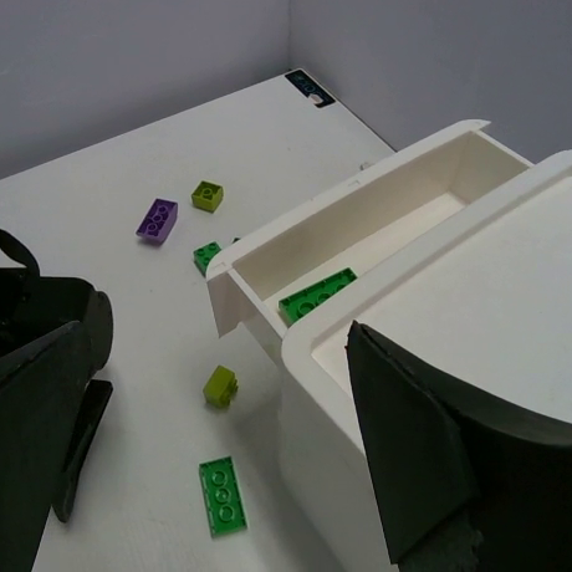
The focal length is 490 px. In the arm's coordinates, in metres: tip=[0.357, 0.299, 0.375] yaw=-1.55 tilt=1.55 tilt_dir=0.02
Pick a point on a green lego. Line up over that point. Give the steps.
Green lego: pixel (218, 475)
Where the gripper would land: (250, 545)
Error right in the image ~ -0.030 m
Error up in the image ~ 0.058 m
Image right, in the arm's axes = (cos(yaw), sin(yaw)) = (cos(-1.55), sin(-1.55)) = (0.021, -1.000)
Image up, in the arm's axes = (-sin(yaw), cos(yaw)) = (1.000, 0.021)
Move = error right * image right + error up * image up = -0.030 * (0.021, -1.000) + 0.058 * (1.000, 0.021) = (0.057, 0.031) m
New position = tip + move = (0.357, 0.299) + (0.057, 0.031) = (0.414, 0.330) m
Distance to move = sqrt(0.057**2 + 0.031**2) = 0.065 m
Already lined up (within 0.02 m)? 0.065 >= 0.02, so no
